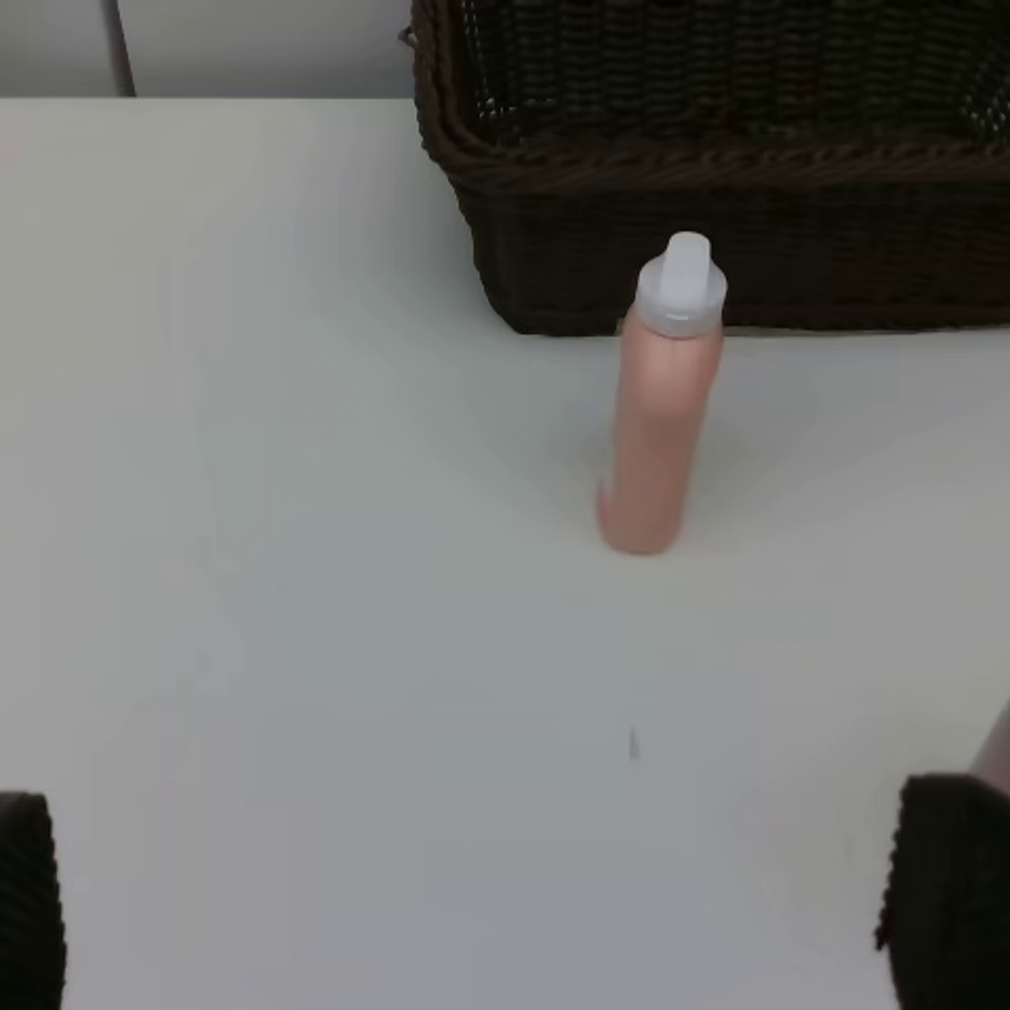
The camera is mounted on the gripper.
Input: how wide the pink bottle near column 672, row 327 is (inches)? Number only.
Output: 1.1
